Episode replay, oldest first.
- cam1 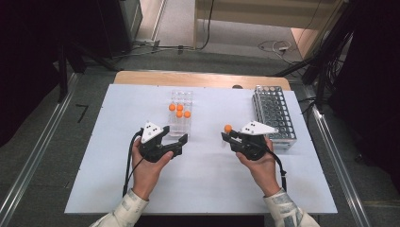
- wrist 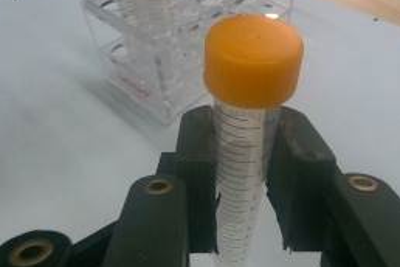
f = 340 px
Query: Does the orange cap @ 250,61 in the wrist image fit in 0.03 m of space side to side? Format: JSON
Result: {"result": true}
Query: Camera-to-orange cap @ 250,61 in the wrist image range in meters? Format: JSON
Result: {"result_m": 0.060}
